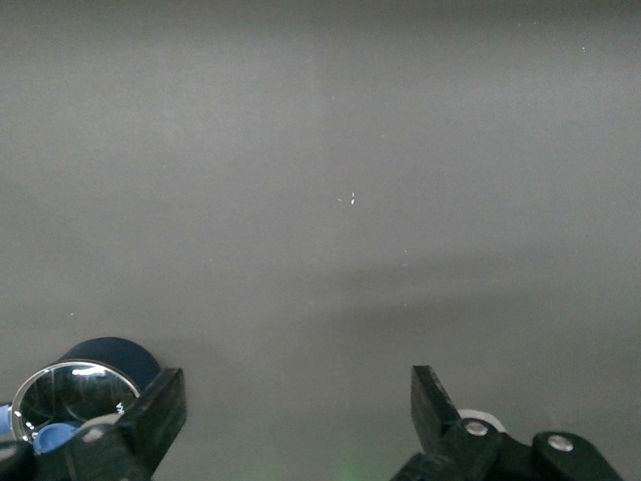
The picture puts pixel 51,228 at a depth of 0.54 meters.
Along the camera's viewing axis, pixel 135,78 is 0.52 meters out.
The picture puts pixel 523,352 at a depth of 0.64 meters.
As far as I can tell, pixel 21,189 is 0.53 meters from the camera.
